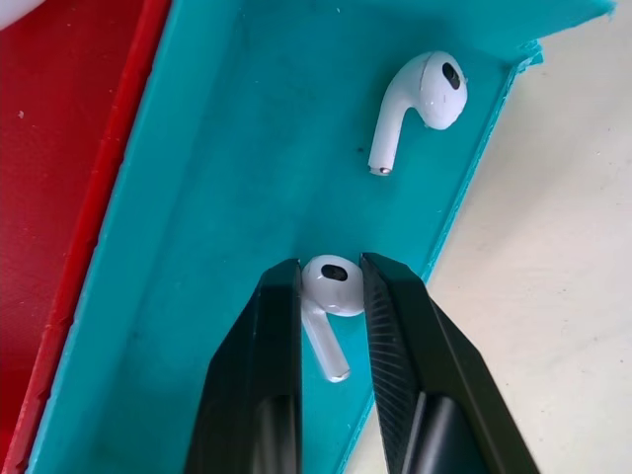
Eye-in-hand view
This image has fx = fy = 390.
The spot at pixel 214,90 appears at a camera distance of 0.105m.
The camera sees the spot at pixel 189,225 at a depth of 0.112m.
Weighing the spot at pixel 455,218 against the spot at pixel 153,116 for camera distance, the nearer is the spot at pixel 153,116.
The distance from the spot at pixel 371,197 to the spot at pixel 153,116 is 0.060m.
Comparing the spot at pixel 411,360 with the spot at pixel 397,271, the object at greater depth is the spot at pixel 397,271.
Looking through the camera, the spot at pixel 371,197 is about 0.110m away.
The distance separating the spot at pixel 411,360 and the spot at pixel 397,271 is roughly 0.024m.
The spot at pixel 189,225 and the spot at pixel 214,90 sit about 0.038m from each other.
